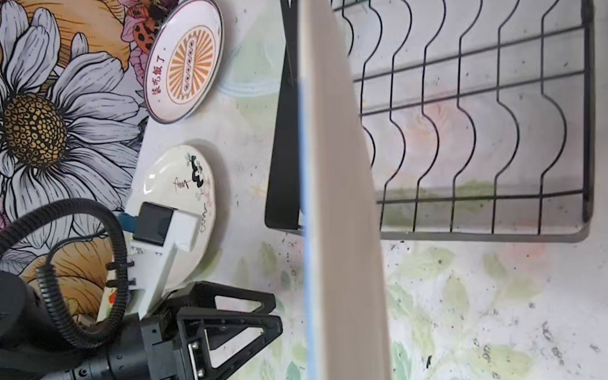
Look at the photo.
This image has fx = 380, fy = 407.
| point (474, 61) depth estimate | 34.2 cm. |
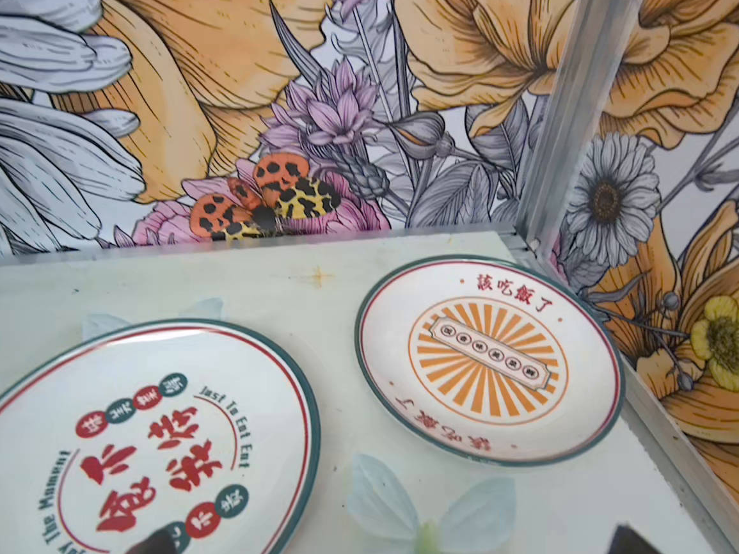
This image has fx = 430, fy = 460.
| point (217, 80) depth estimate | 38.5 cm. |
